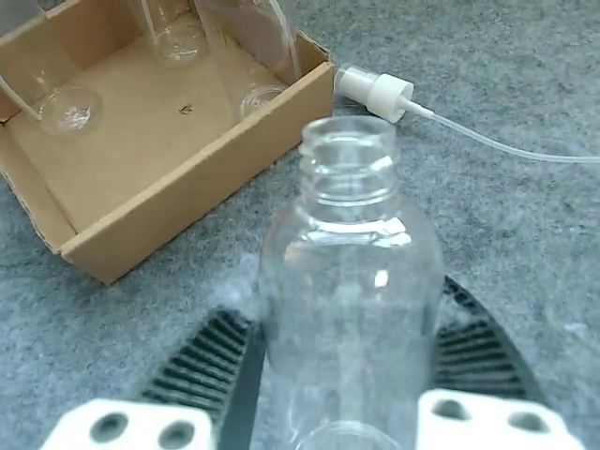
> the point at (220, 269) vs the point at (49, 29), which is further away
The point at (49, 29)
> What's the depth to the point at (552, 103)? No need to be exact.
9 inches
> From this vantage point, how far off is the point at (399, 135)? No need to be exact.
9 inches
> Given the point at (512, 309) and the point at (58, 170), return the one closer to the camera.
The point at (512, 309)
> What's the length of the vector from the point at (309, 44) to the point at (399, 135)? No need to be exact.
3 inches
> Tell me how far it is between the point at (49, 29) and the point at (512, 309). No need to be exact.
11 inches
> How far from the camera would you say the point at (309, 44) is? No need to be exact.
8 inches
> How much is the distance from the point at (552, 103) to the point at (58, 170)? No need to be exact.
11 inches
